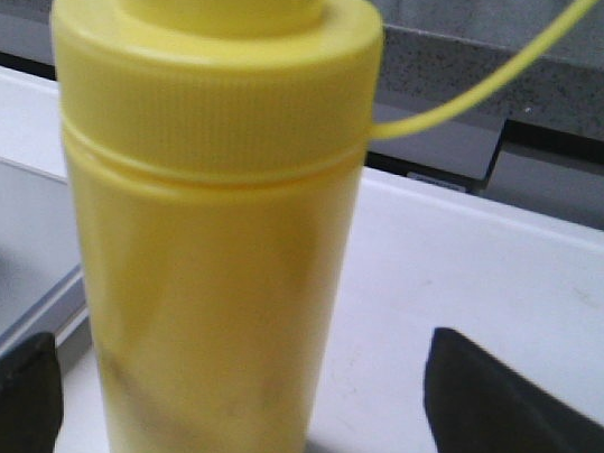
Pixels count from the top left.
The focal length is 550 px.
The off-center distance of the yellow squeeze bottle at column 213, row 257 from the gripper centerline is 8 mm to the left.
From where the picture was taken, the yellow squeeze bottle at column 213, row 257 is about 99 mm away.
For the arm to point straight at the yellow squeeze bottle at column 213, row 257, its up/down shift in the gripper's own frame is 30 mm up.
